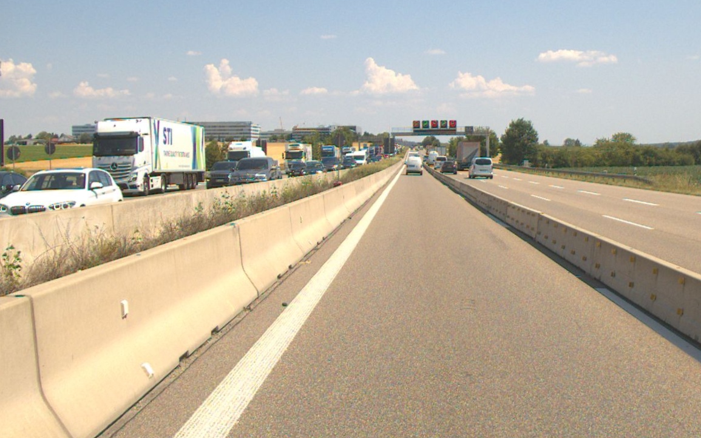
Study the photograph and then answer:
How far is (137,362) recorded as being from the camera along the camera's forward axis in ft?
21.7

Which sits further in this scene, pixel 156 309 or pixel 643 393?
pixel 156 309

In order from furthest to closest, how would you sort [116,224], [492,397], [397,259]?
[116,224] > [397,259] > [492,397]

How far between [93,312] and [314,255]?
10130mm

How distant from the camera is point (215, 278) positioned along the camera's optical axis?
953 cm

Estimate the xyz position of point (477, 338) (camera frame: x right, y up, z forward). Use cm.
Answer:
(112, -100, 864)

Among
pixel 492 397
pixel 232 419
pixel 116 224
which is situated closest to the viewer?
pixel 232 419

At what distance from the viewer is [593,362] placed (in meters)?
7.70

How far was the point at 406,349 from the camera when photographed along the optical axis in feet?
26.6

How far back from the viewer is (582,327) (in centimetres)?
927

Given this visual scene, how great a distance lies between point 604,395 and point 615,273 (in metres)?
5.47

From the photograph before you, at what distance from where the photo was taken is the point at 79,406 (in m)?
5.50

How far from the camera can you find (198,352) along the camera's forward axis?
311 inches

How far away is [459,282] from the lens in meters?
12.7

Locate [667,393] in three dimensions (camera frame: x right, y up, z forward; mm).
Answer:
(2144, -1132, 6560)

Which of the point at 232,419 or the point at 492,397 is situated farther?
the point at 492,397

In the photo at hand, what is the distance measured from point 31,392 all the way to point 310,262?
391 inches

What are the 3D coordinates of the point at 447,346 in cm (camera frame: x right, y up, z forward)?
(82, -102, 825)

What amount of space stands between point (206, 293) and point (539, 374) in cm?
332

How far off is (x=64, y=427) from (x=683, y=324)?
5.96 m

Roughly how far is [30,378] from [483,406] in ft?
9.08

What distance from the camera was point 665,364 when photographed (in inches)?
294
